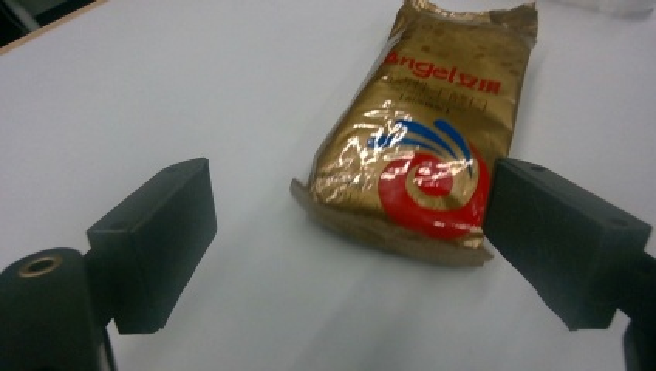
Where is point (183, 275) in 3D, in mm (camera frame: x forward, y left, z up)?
(82, 35, -22)

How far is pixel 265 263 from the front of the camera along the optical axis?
159 mm

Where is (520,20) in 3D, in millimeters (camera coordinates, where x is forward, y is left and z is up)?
(204, -119, 101)

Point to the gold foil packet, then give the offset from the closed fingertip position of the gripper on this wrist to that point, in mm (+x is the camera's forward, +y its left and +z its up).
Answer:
(426, 146), offset (38, -34, 24)

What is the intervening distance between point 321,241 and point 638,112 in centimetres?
19.4

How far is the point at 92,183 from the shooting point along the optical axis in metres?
0.199

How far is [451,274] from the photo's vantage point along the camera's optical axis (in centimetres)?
14.7

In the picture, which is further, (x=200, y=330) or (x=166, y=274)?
(x=200, y=330)

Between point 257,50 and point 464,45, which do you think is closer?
point 464,45

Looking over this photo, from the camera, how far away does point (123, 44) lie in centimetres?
28.8

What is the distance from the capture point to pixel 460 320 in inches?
5.36

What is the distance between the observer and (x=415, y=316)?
0.455 feet

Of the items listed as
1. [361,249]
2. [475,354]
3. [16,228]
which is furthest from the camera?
[16,228]

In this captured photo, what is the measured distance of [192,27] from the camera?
0.292 meters

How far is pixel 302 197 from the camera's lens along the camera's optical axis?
0.515 feet

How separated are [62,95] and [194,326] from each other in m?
0.223

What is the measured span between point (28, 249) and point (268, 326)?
0.457 feet

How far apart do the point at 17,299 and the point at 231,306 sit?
0.331 feet
